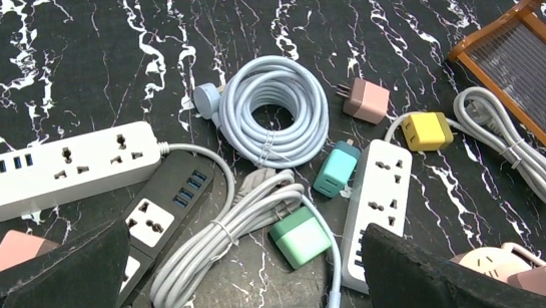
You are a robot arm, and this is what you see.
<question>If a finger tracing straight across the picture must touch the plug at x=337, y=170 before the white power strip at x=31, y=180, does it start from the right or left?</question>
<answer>Right.</answer>
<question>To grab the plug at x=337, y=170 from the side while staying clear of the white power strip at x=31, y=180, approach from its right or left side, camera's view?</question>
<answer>Right.</answer>
